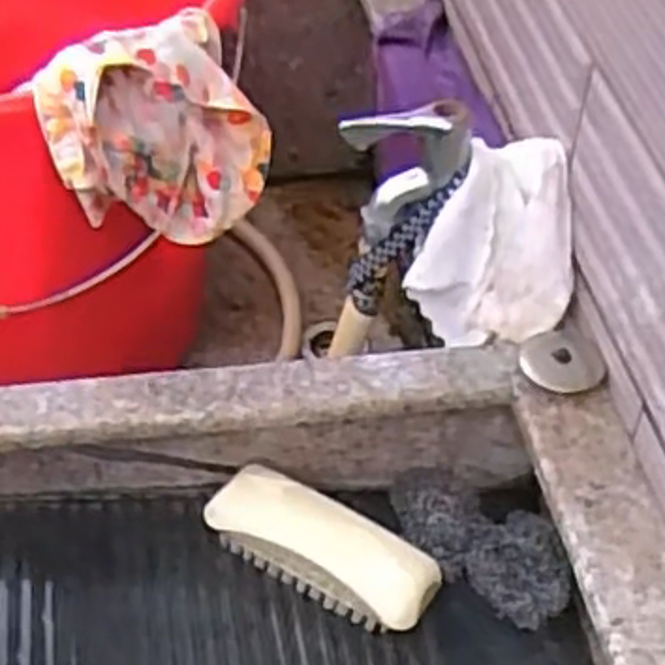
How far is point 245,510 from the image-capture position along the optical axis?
1.926 feet

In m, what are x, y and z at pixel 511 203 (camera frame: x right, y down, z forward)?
(0.101, -0.069, 0.636)

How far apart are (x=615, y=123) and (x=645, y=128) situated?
0.105 ft

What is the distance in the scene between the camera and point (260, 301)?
0.996m

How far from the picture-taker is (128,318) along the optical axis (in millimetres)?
824

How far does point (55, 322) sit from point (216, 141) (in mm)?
193

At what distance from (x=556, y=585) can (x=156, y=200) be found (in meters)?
0.323

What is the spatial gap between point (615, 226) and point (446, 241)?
9.7cm

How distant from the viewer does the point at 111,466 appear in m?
0.611

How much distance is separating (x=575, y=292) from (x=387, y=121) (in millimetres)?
142

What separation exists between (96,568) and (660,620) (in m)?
0.303

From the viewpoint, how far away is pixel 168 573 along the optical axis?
0.597 metres

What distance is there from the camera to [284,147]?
3.564ft

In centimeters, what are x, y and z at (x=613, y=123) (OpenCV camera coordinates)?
(14.0, -10.1, 57.7)

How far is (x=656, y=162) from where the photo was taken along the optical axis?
0.527 metres

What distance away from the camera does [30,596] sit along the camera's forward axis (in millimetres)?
563

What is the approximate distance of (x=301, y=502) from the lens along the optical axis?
594 millimetres

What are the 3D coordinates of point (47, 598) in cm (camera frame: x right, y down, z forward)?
(-15.5, 14.4, 56.3)
